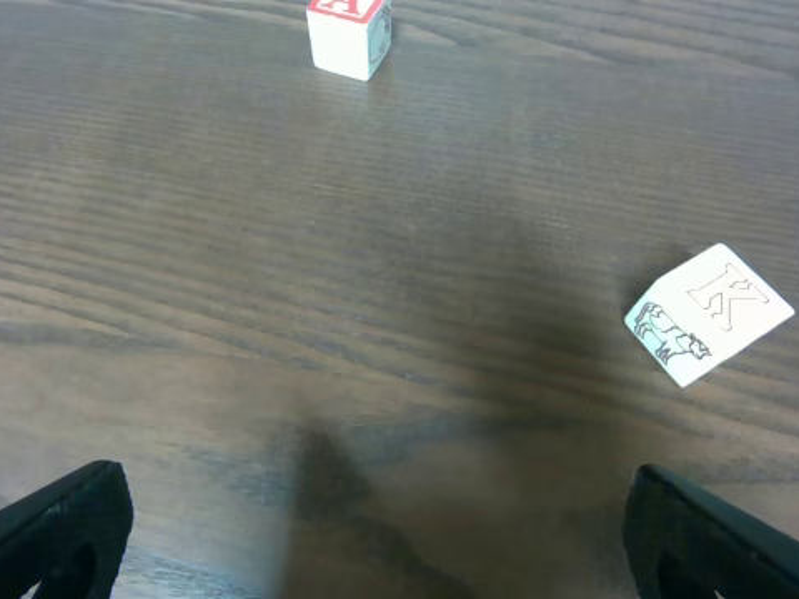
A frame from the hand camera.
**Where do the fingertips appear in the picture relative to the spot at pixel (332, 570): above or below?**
above

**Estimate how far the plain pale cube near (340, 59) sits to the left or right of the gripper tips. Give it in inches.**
left: 0.6

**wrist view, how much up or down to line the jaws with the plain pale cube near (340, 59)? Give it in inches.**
up: 2.5

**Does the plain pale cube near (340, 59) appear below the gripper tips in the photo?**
no

